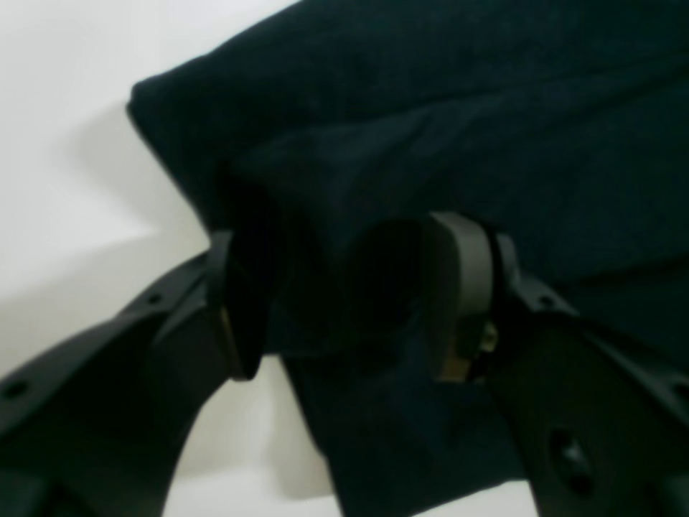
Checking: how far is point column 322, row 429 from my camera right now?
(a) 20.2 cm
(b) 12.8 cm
b
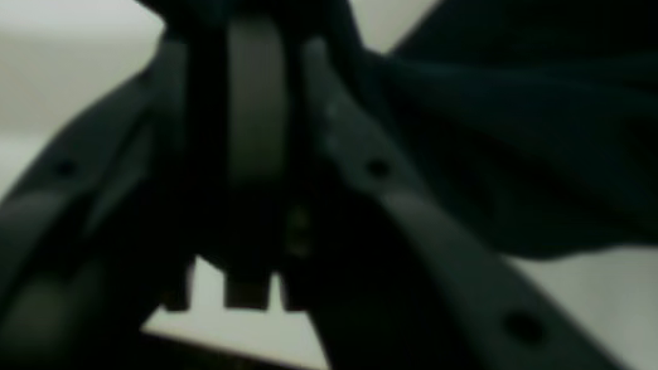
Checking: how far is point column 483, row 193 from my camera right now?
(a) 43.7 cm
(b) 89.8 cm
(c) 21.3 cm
c
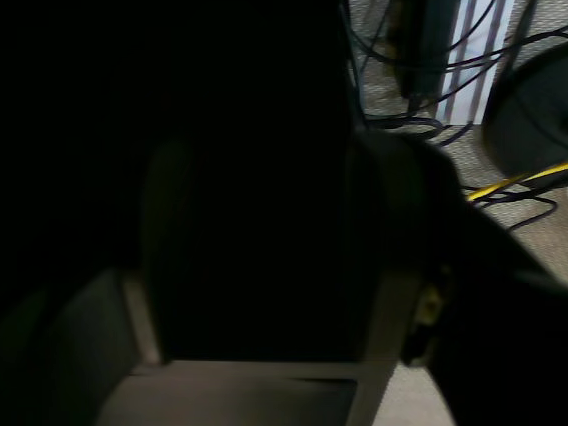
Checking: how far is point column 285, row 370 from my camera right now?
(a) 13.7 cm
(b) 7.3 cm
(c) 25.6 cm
c
